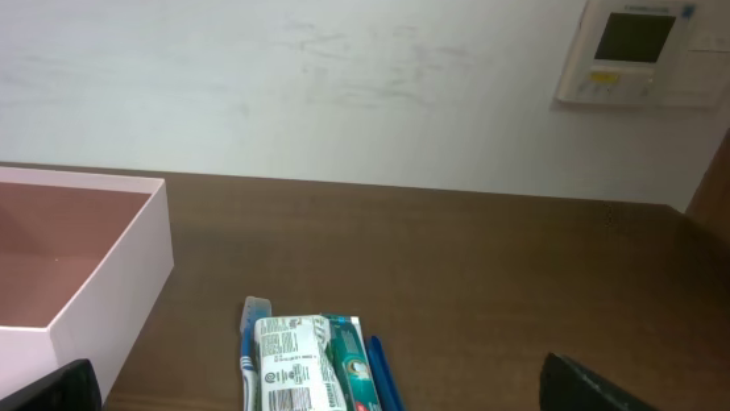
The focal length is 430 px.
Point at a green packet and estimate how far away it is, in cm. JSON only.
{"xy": [301, 401], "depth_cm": 25.6}
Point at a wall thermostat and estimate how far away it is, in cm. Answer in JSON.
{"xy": [629, 45], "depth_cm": 53.2}
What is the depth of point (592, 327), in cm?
38.1
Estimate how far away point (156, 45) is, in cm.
53.9
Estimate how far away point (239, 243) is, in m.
0.47
